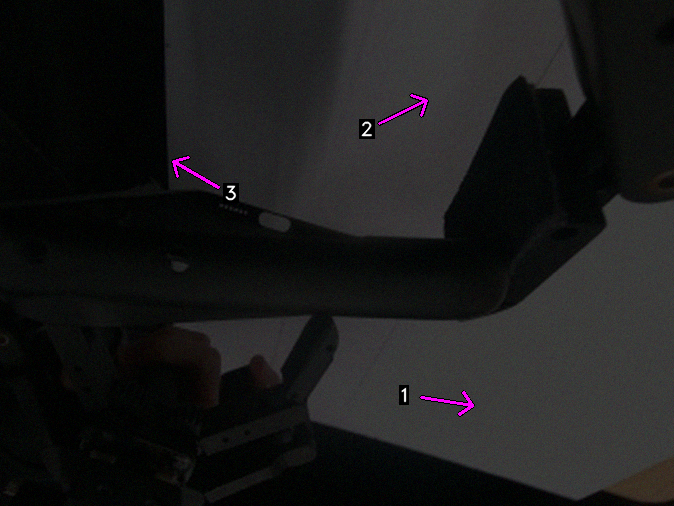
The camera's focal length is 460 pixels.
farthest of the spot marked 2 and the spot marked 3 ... the spot marked 3
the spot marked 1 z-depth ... 46.3cm
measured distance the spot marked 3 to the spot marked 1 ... 36.1cm
